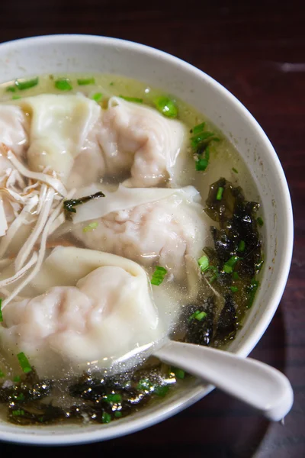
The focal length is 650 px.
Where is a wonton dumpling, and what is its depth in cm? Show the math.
Position in the image: (148, 226)
Endpoints: (73, 220), (209, 230)
Size in the image = √((209 - 73)² + (230 - 220)²) = 136 px
Real size ≈ 5.9 cm
Distance from the camera = focal length × real size / size in the image = 650 × 5.9 / 136 = 28.2 cm
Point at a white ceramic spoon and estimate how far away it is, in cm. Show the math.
Position in the image: (234, 375)
Endpoints: (164, 345), (292, 401)
Size in the image = √((292 - 164)² + (401 - 345)²) = 140 px
Real size ≈ 4.6 cm
Distance from the camera = focal length × real size / size in the image = 650 × 4.6 / 140 = 21.4 cm
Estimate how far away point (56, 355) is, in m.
0.256
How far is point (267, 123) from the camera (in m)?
0.350
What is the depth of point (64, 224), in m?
0.293
